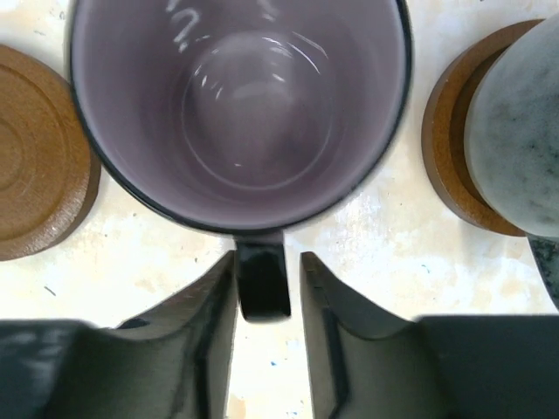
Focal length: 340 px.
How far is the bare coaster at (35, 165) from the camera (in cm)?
17.0
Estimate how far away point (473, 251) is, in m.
0.193
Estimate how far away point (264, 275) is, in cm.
13.1
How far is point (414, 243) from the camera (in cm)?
19.1
